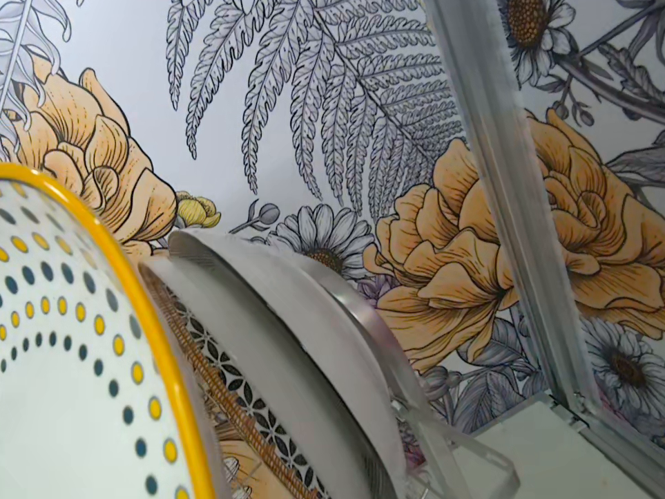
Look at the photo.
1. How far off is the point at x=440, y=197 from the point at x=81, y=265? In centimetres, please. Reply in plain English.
Straight-line distance, the point at x=81, y=265 to the point at x=440, y=197: 45.5 centimetres.
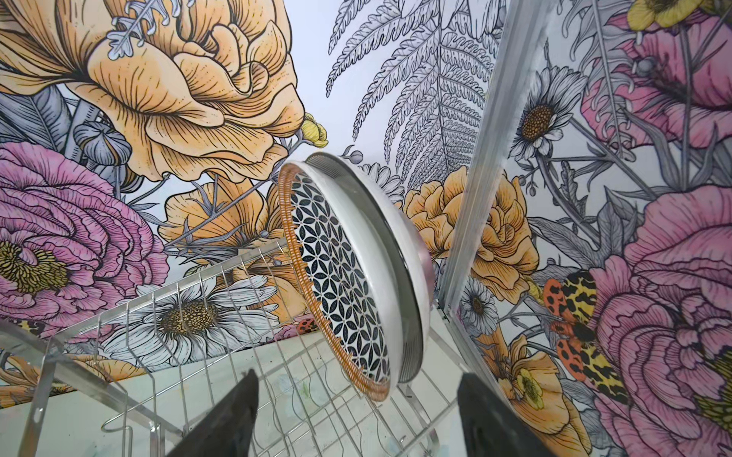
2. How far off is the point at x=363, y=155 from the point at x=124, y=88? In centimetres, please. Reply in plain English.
Straight-line distance, the point at x=124, y=88 to the point at x=363, y=155: 29.2 centimetres.
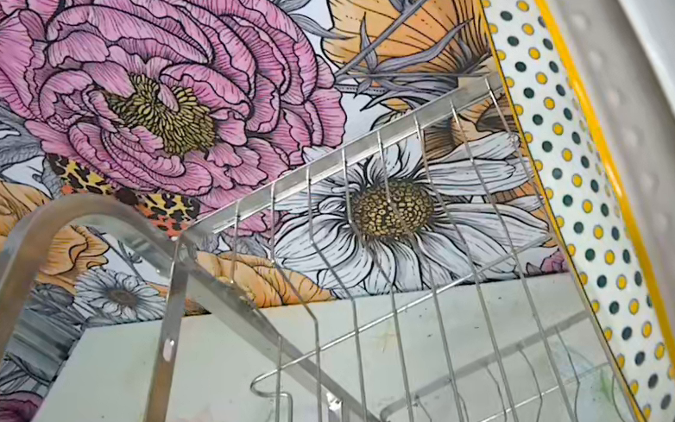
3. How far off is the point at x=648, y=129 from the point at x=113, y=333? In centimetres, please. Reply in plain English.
Straight-line distance, the point at x=113, y=333 to the point at x=648, y=129: 94.4 centimetres.
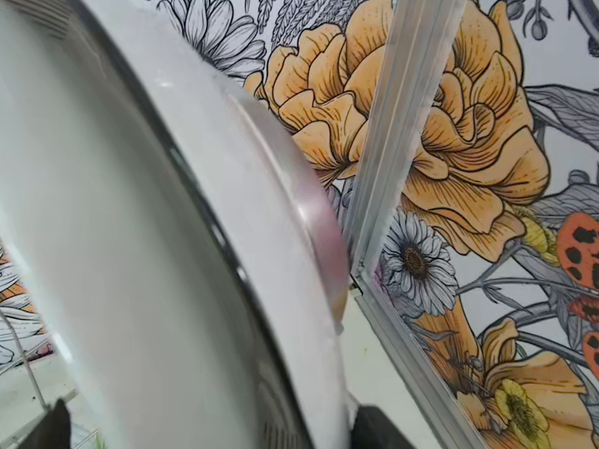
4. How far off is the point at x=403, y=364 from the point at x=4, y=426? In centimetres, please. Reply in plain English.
Straight-line distance, the point at x=4, y=426 to the point at x=403, y=364: 46.7 centimetres.
